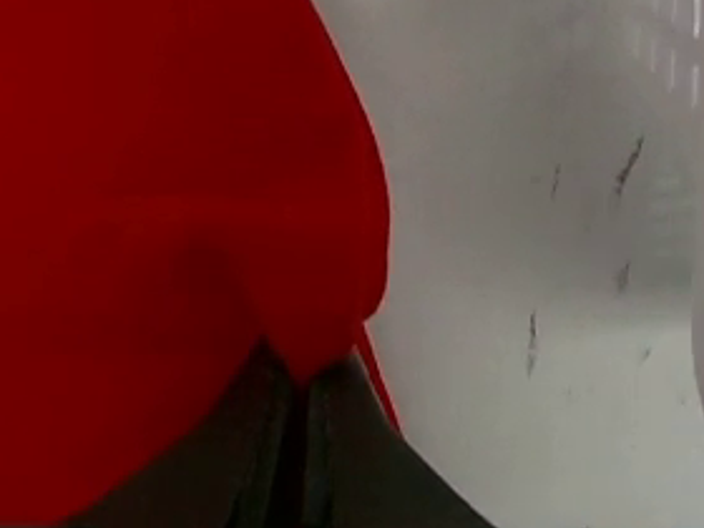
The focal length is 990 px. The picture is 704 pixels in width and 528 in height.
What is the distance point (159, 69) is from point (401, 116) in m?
0.05

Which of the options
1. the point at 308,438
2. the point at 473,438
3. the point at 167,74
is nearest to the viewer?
the point at 308,438

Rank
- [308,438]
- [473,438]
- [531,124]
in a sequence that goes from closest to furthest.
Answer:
[308,438] → [531,124] → [473,438]

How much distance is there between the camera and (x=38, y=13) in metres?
0.17

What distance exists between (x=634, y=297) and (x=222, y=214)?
0.10 m

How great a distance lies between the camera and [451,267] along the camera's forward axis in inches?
8.35

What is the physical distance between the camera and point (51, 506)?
20.8cm

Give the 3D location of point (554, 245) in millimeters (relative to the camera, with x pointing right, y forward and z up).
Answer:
(44, 215, 4)

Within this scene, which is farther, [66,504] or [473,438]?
[473,438]

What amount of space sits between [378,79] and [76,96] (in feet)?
0.19

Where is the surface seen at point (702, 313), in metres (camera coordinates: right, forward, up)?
(0.039, 0.108, -0.005)

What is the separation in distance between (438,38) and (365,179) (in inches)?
1.23

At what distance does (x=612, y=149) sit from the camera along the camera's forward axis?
0.688ft

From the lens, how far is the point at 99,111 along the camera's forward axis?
0.600 feet

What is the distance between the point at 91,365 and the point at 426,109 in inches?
3.36

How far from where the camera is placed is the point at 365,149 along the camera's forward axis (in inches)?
7.73

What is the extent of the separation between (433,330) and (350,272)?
2.7 cm

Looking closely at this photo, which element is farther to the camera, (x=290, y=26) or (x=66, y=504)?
(x=66, y=504)

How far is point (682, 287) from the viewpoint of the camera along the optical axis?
22.6cm

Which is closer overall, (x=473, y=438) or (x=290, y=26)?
(x=290, y=26)

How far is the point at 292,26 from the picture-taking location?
184 mm

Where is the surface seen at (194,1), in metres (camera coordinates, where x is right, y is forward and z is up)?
(-0.029, 0.179, 0.048)

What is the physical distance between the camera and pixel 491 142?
204 millimetres
